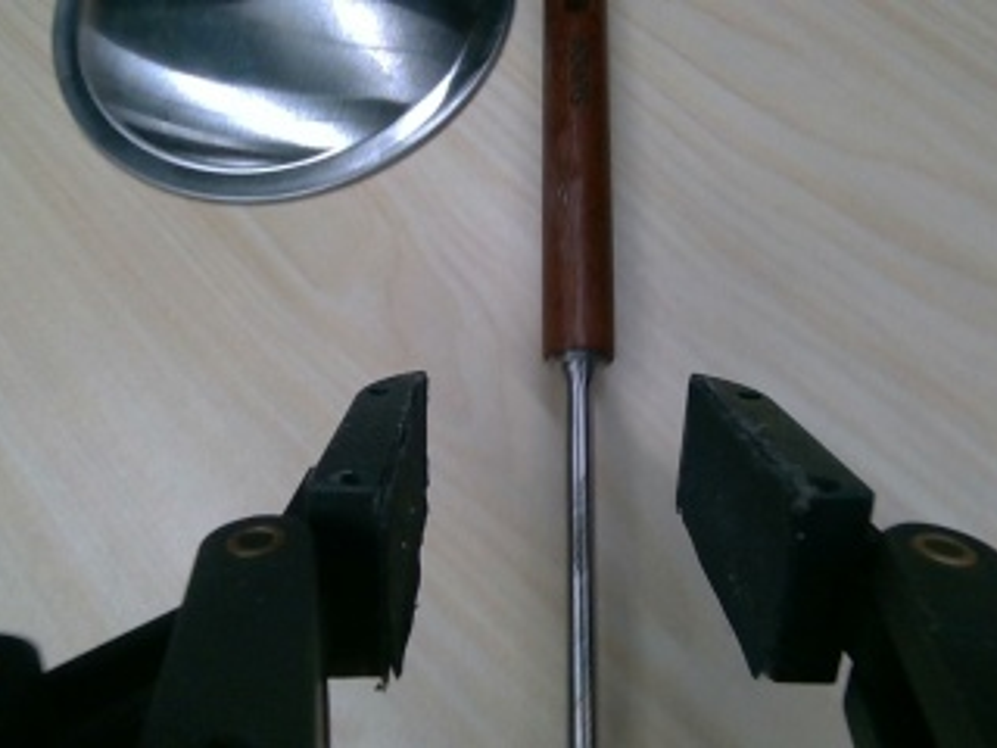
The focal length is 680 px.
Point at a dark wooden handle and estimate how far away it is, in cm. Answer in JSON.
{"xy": [577, 185], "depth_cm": 17.3}
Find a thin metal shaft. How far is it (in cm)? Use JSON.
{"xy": [577, 363], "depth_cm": 16.4}
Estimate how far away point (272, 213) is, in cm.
19.5
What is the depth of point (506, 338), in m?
0.179
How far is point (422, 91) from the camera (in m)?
0.199
